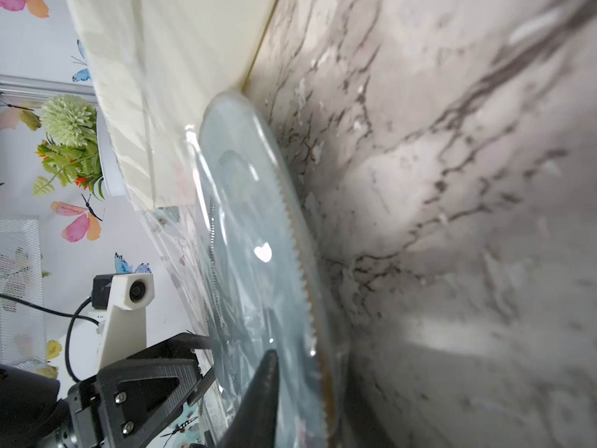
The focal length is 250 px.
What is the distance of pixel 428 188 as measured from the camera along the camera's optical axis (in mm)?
59

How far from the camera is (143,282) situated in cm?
23.6

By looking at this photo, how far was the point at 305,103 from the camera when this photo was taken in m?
0.100

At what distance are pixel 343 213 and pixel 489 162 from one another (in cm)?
4.4

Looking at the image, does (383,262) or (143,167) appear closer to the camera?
(383,262)

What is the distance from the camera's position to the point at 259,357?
0.396 ft

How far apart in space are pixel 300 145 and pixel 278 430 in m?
0.106

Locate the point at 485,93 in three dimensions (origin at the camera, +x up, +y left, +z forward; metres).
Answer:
(0.023, -0.035, 0.048)

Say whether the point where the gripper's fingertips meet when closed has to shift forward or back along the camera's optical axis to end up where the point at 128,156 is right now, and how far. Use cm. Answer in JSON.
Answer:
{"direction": "forward", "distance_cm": 9.2}

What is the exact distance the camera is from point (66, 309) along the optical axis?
1.922 ft

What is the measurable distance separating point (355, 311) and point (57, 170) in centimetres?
44.8

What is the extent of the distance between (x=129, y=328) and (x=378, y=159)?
257 mm

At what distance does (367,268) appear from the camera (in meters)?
0.079

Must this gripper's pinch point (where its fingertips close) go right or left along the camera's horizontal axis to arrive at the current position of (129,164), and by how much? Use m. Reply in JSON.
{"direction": "left", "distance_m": 0.135}

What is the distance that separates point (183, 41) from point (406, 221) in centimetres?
12.0

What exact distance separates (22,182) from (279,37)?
2.571ft

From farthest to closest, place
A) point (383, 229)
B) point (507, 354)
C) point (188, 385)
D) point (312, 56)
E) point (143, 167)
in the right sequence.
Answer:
point (143, 167) → point (188, 385) → point (312, 56) → point (383, 229) → point (507, 354)

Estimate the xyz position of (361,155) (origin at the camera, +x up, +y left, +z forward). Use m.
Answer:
(0.020, -0.019, 0.076)

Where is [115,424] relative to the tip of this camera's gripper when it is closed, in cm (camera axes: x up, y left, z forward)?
(-7.6, 12.3, 7.2)

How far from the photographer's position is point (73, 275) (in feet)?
1.971

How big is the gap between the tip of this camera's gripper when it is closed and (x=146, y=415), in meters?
0.158

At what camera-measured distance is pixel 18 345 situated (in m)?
0.508

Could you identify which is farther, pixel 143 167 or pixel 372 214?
pixel 143 167

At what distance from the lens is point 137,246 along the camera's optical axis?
667 millimetres

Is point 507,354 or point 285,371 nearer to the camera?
point 507,354

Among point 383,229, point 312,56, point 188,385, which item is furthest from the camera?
point 188,385

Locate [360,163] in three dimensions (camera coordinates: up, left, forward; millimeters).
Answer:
(17, -19, 77)
